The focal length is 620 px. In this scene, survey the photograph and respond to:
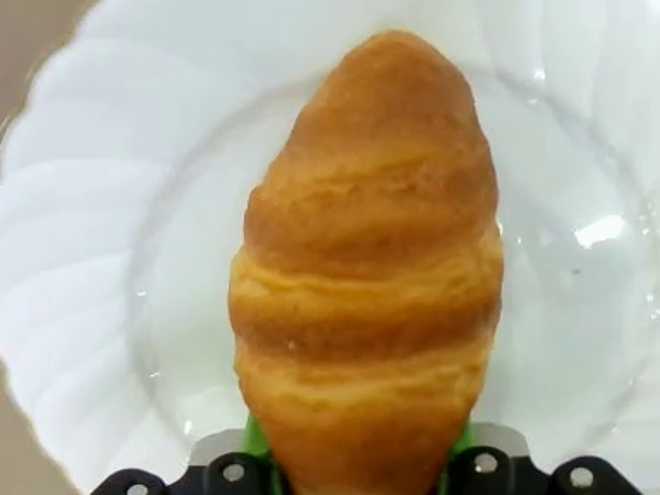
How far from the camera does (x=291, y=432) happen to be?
0.379 feet

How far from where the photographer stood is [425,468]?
0.118 m

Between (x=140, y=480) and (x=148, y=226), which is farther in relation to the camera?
(x=148, y=226)

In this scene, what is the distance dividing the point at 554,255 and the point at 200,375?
97mm

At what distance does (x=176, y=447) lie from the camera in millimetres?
171

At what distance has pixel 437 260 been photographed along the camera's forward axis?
109mm

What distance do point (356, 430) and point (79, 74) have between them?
93 millimetres

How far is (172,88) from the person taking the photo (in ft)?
0.416

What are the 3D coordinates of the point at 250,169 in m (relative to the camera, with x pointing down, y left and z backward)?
(-0.018, 0.018, -0.137)

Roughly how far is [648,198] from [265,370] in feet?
0.324

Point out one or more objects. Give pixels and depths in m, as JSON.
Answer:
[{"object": "croissant", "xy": [365, 299], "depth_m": 0.109}, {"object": "white plate", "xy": [640, 110], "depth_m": 0.126}]

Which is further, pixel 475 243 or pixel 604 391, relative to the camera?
pixel 604 391

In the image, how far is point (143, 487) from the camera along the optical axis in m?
0.104

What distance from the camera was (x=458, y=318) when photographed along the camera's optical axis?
0.364 ft

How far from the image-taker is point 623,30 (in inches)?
4.59

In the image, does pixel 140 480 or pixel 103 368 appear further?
pixel 103 368

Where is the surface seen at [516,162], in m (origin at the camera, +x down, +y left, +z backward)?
(-0.019, -0.043, -0.136)
